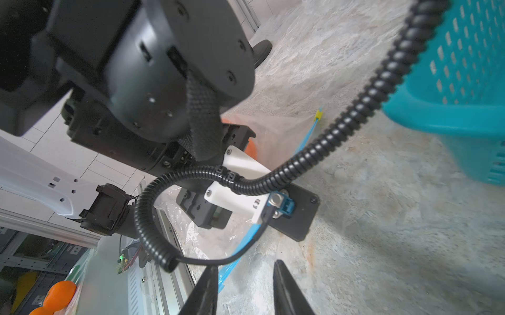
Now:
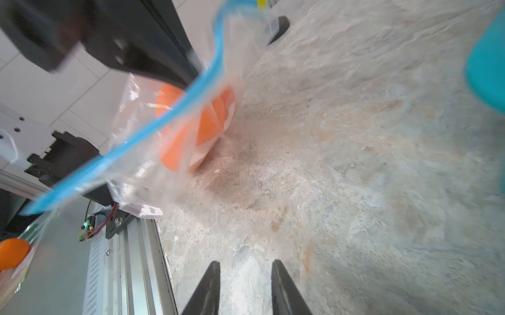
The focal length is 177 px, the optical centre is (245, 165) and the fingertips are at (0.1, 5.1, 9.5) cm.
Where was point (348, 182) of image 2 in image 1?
[337, 181]
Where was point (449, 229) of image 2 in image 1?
[424, 208]
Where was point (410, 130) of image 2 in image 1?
[383, 126]
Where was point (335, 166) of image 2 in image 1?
[325, 169]
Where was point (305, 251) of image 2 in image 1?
[308, 249]
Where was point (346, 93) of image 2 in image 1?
[327, 101]
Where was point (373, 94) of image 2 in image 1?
[350, 98]
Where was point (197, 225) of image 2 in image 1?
[216, 243]
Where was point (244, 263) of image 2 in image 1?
[259, 269]
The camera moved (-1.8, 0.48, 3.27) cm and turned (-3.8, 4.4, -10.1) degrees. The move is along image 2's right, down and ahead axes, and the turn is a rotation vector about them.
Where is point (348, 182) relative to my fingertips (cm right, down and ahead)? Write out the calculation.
Same point in image 1: (337, 181)
Lens distortion: small
Corrected for the turn = (337, 181) rotated by (3.8, -4.4, 10.1) degrees = (317, 183)
Parallax in x = 317 - 348 = -31 px
Pixels from centre = 317 - 245 = 72 px
Depth = (focal length · move right - pixels from centre · move ahead) / parallax = (177 · (-1.8) - 72 · 3.27) / (-31) = (-318.6 - 235.44) / (-31) = -554.04 / (-31) = 17.9 cm
Right of the camera ≈ 10.5 cm
Down from the camera ≈ 1.5 cm
From the fingertips = (right, down, depth) - fingertips = (10.5, 1.5, 17.9) - (0.1, 5.1, 9.5) = (10.4, -3.6, 8.4) cm
Would closing now pinch that exact spot? no
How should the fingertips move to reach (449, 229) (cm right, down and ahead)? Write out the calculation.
Same point in image 1: (424, 208)
Lens distortion: small
Corrected for the turn = (424, 208) rotated by (3.8, -4.4, 10.1) degrees = (387, 220)
Parallax in x = 387 - 449 = -62 px
Pixels from centre = 387 - 245 = 142 px
Depth = (focal length · move right - pixels from centre · move ahead) / parallax = (177 · (-1.8) - 142 · 3.27) / (-62) = (-318.6 - 464.34) / (-62) = -782.94 / (-62) = 12.6 cm
Right of the camera ≈ 14.6 cm
Down from the camera ≈ 4.2 cm
From the fingertips = (right, down, depth) - fingertips = (14.6, 4.2, 12.6) - (0.1, 5.1, 9.5) = (14.5, -0.9, 3.1) cm
Would closing now pinch that exact spot? no
